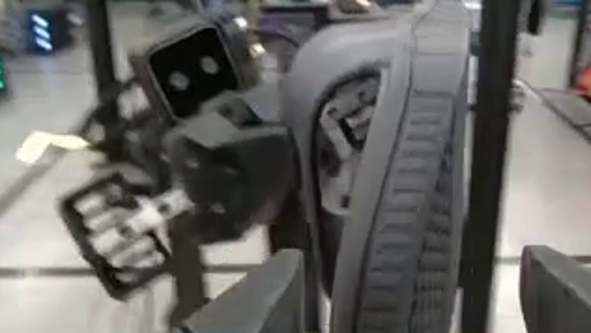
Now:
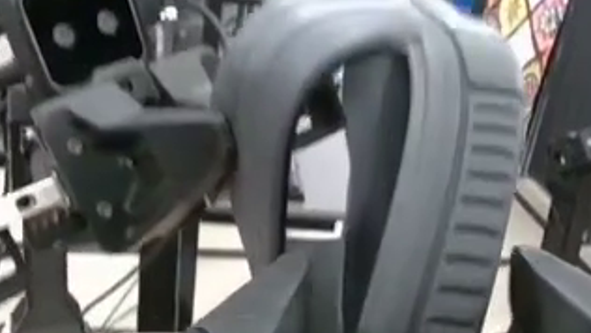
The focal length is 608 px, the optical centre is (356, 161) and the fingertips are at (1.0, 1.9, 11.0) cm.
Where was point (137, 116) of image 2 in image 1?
[232, 135]
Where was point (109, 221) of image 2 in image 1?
[222, 217]
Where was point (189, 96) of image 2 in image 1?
[270, 115]
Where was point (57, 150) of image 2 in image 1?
[181, 167]
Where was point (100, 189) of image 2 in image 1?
[214, 193]
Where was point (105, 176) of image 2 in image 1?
[217, 183]
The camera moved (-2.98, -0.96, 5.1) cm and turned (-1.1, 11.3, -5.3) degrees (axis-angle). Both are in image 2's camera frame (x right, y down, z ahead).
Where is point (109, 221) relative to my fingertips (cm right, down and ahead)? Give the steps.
Match in image 1: (222, 217)
Lens distortion: small
Without the rotation = (222, 217) rotated by (1.1, -11.3, 5.3) degrees = (85, 189)
Parallax in y = 189 − 221 = -32 px
Pixels from centre = 189 − 161 = 28 px
Depth = (focal length × move down − pixels from centre × move ahead) / parallax = (608 × (-0.96) − 28 × 5.1) / (-32) = (-583.68 − 142.8) / (-32) = -726.48 / (-32) = 22.7 cm
Right of the camera = (x − centre x) × depth / focal length = (109 − 356) × 22.7 / 608 = -9.2 cm
Down from the camera = (y − centre y) × depth / focal length = (221 − 161) × 22.7 / 608 = 2.2 cm
Offset = (right, down, depth) − fingertips = (-9.2, 2.2, 22.7) − (1.0, 1.9, 11.0) = (-10.2, 0.3, 11.7) cm
Between the fingers? no
